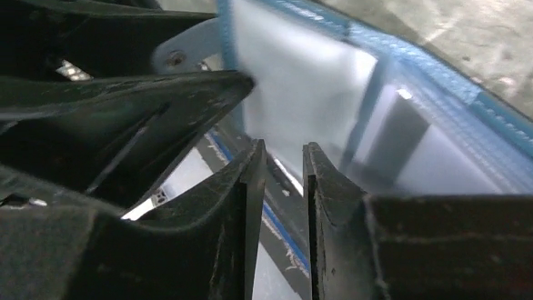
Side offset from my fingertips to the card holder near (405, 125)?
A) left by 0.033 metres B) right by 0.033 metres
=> B
